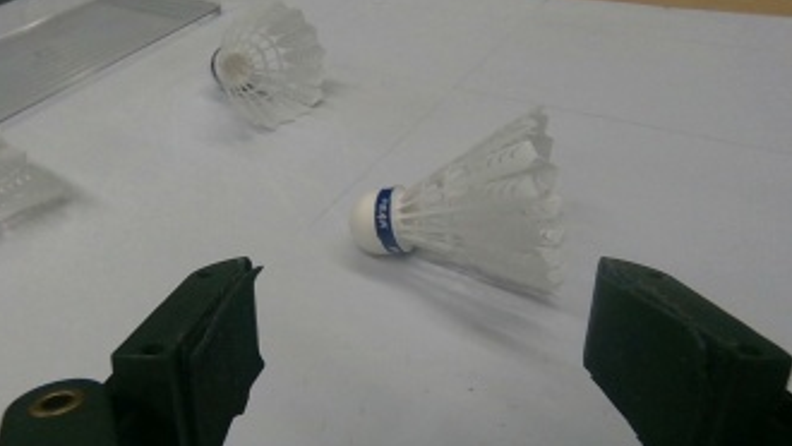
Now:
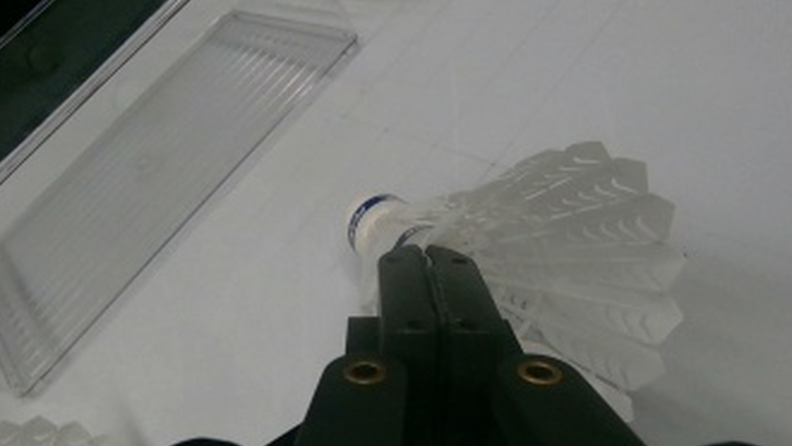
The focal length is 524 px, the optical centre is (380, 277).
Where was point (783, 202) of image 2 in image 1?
[425, 67]
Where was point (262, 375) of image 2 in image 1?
[143, 137]
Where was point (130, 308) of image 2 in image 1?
[29, 121]
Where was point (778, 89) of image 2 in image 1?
[433, 37]
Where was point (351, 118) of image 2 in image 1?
[212, 40]
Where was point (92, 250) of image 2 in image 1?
out of view
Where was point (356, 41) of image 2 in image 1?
[219, 9]
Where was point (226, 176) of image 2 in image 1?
[116, 62]
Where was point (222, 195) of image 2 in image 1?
[111, 71]
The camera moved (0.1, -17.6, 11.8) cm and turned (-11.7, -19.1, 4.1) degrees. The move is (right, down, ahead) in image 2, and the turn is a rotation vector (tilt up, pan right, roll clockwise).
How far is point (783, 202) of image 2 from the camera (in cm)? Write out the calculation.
In image 1: (425, 67)
Lens distortion: small
With the camera's turn undone = (425, 67) rotated by (11.7, 19.1, -4.1) degrees = (608, -109)
Parallax in y = -109 − 202 = -311 px
Pixels from centre = -109 − 277 = -386 px
Depth = (focal length × move down − pixels from centre × move ahead) ÷ parallax = (524 × (-17.6) − (-386) × 11.8) ÷ (-311) = (-9222.4 − (-4554.8)) ÷ (-311) = -4667.6 ÷ (-311) = 15.0 cm
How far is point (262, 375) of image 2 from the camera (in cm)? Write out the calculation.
In image 1: (143, 137)
Lens distortion: small
With the camera's turn undone = (143, 137) rotated by (11.7, 19.1, -4.1) degrees = (310, 44)
Parallax in y = 44 − 375 = -331 px
Pixels from centre = 44 − 277 = -233 px
Depth = (focal length × move down − pixels from centre × move ahead) ÷ parallax = (524 × (-17.6) − (-233) × 11.8) ÷ (-331) = (-9222.4 − (-2749.4)) ÷ (-331) = -6473 ÷ (-331) = 19.6 cm
